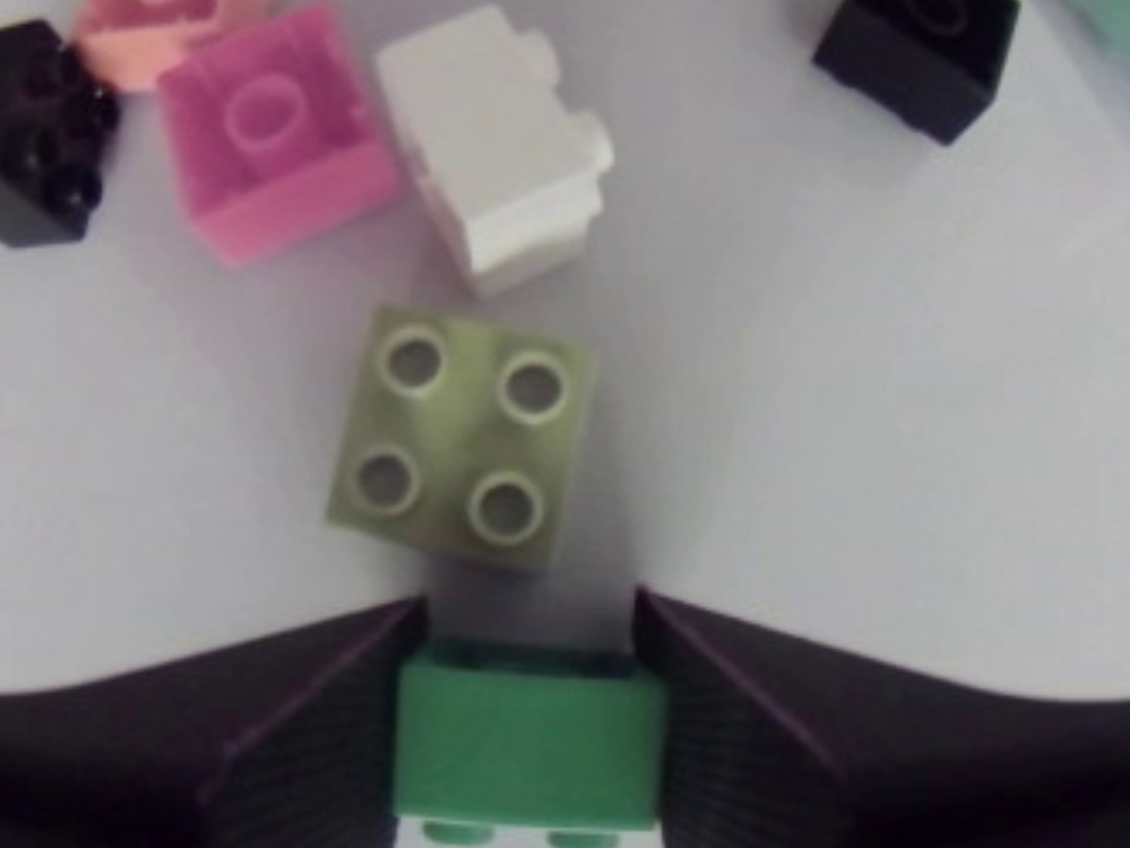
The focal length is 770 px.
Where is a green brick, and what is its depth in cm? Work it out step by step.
Location: (446, 439)
Endpoints: (437, 552), (489, 327)
Apparent span = √((489 − 437)² + (552 − 327)²) = 231 px
True span ≈ 3.0 cm
Distance from the camera = focal length × true span ÷ apparent span = 770 × 3.0 ÷ 231 = 10.0 cm
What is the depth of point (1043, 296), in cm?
12.7
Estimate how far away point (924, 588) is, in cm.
11.7
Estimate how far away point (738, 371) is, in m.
0.12
